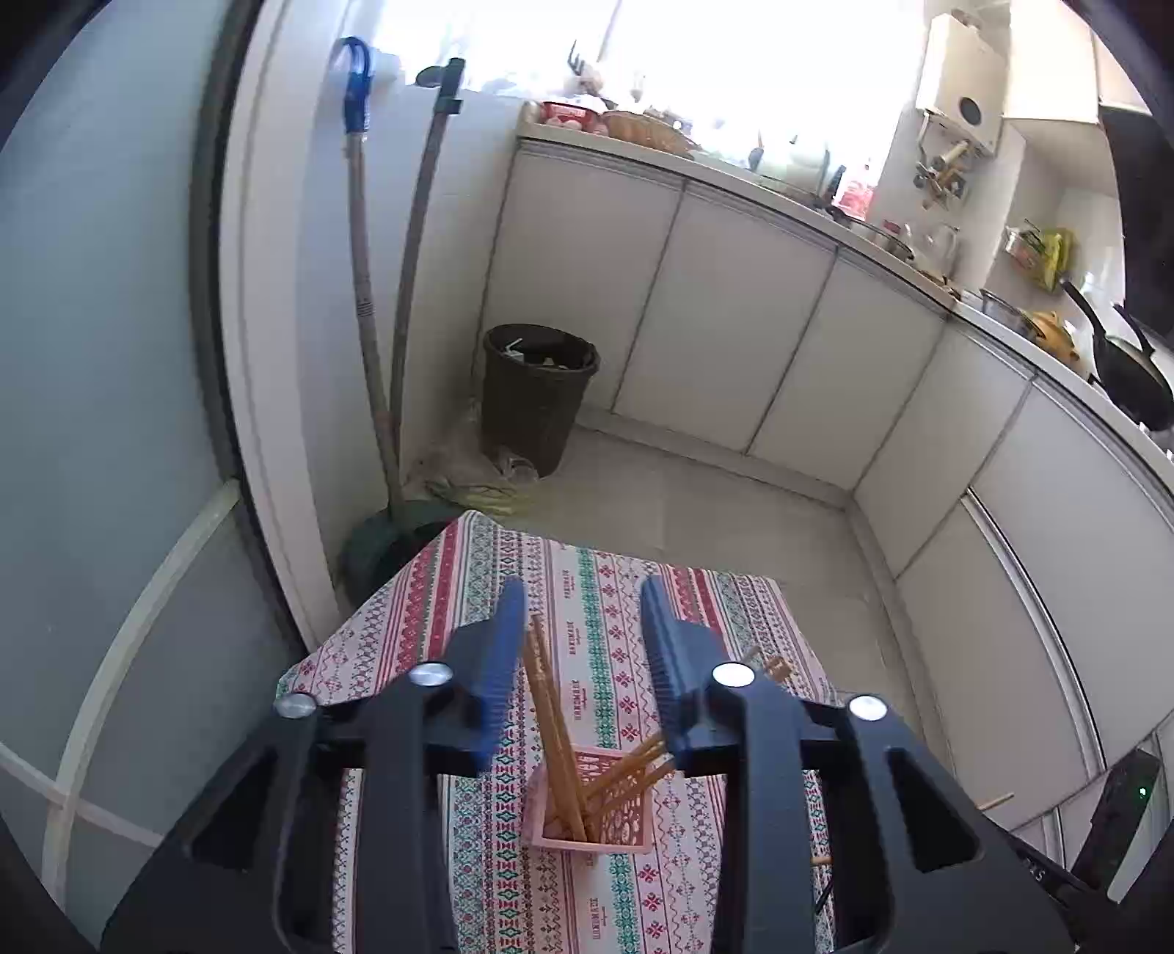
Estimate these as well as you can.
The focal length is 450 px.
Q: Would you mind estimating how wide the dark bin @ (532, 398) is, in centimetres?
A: 21.4 centimetres
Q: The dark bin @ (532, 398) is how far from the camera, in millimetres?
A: 914 millimetres
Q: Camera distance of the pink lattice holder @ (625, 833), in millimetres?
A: 241 millimetres
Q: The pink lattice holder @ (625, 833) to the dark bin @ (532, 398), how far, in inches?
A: 31.5 inches
